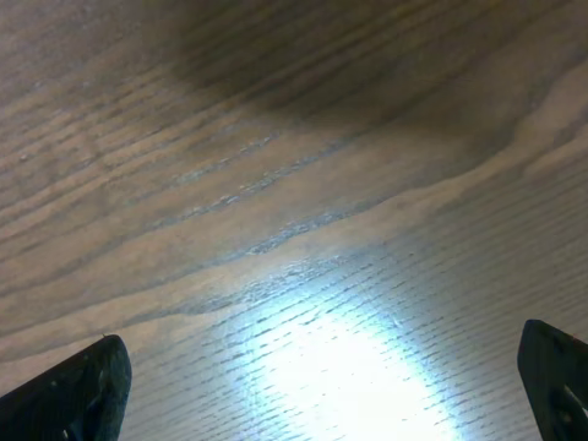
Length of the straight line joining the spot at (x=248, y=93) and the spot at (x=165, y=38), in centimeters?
~4.2 centimeters.

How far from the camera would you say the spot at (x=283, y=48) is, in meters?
~0.169 meters.

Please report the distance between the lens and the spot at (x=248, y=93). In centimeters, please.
~17.3 centimeters.

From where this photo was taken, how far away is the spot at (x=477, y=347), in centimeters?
~18.7 centimeters.

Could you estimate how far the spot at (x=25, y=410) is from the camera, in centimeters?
~6.7 centimeters.

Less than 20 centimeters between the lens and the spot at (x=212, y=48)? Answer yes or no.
Yes.

